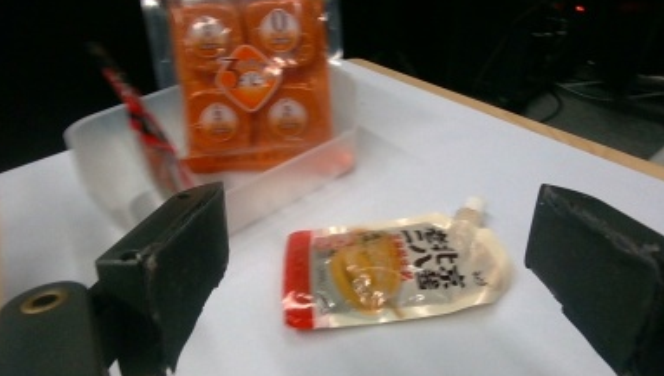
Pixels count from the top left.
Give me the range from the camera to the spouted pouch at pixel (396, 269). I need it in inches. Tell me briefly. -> The depth of the spouted pouch at pixel (396, 269) is 10.4 inches.
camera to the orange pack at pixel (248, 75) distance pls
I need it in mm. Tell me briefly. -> The camera sees the orange pack at pixel (248, 75) at a depth of 357 millimetres.
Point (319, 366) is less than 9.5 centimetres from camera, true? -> no
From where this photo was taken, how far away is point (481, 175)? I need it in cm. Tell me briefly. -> Point (481, 175) is at a depth of 36.1 centimetres.
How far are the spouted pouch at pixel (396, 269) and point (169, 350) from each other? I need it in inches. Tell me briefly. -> As the crow flies, the spouted pouch at pixel (396, 269) to point (169, 350) is 8.3 inches.
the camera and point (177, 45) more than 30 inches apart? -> no
